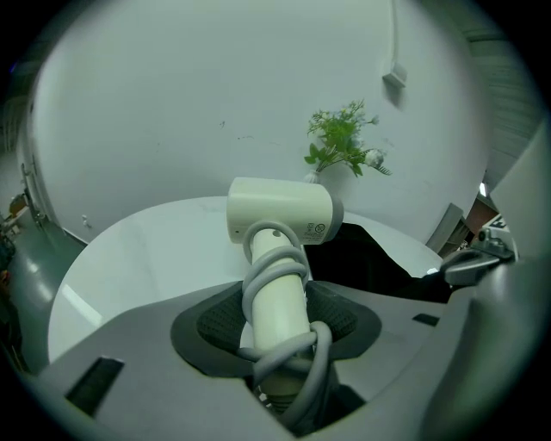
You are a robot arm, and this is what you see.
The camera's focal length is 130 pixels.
How far is point (287, 169) from me, looking through this camera?
A) 0.27 meters B) 0.41 meters C) 0.18 meters D) 0.12 meters
Answer: B) 0.41 meters
Based on this photo, what's the distance between point (318, 142) and point (284, 146)?
A) 0.24 meters B) 1.11 meters C) 0.51 meters D) 0.11 meters
Answer: D) 0.11 meters
Tell me the distance from the viewpoint to point (318, 142).
A) 0.31 meters B) 1.73 meters C) 0.55 meters D) 0.98 meters
Answer: A) 0.31 meters
Is the separation between point (214, 158) and the camera under 0.3 meters?
A) Yes B) No
Answer: B) No
Need depth of point (368, 226) from the camera.
A) 0.64 meters B) 0.42 meters
Answer: B) 0.42 meters
Looking at this photo, is point (184, 221) or point (284, 146) farther from where the picture was taken?
A) point (184, 221) B) point (284, 146)
Answer: B) point (284, 146)
